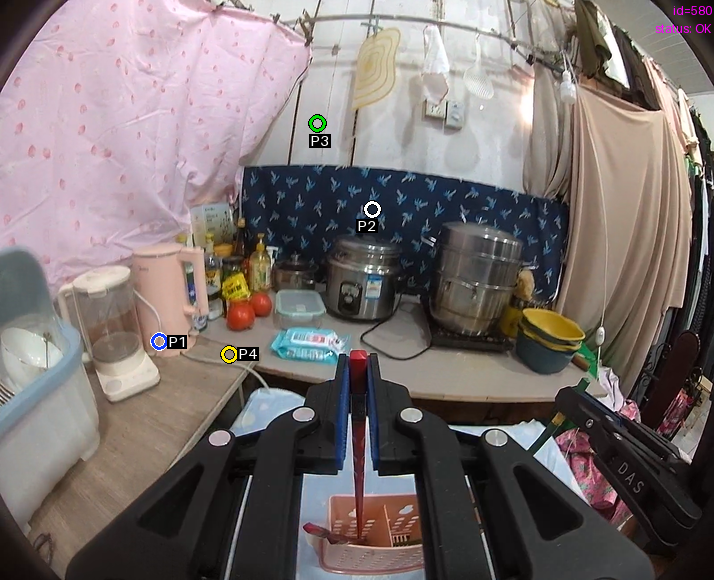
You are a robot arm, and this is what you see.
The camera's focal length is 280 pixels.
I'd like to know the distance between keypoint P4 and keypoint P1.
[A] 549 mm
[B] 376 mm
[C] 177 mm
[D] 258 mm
C
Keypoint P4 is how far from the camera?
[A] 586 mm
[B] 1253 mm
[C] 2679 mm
A
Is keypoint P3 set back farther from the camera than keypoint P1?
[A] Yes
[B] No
A
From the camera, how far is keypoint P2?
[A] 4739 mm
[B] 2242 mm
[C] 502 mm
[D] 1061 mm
D
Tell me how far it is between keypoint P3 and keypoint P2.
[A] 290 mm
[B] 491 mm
B
